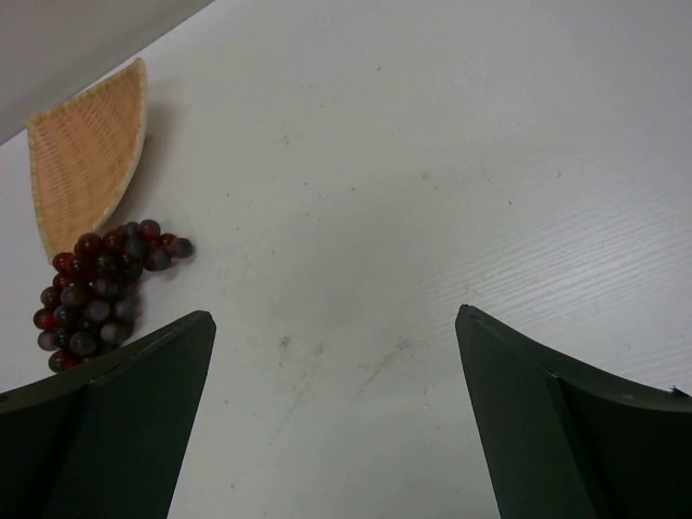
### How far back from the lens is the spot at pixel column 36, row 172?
Around 0.512 m.

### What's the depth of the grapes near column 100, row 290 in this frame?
Around 0.380 m.

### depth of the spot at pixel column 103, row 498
Around 0.085 m.

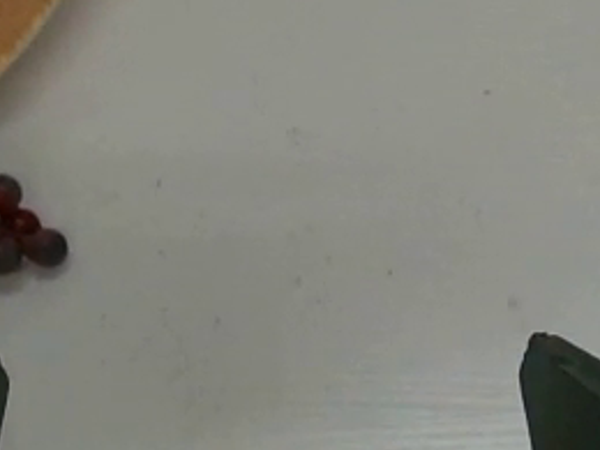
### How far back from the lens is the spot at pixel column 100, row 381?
Around 0.431 m.

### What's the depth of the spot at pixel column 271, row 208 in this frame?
Around 0.460 m.

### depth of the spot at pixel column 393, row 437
Around 0.406 m.

